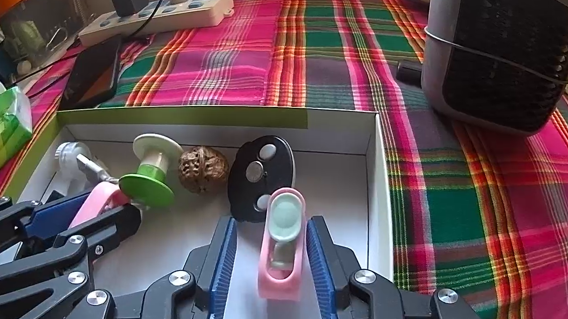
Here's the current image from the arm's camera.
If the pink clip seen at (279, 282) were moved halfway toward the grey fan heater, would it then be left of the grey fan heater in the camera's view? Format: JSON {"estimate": "yes"}
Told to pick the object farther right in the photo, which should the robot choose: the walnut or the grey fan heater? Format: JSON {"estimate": "the grey fan heater"}
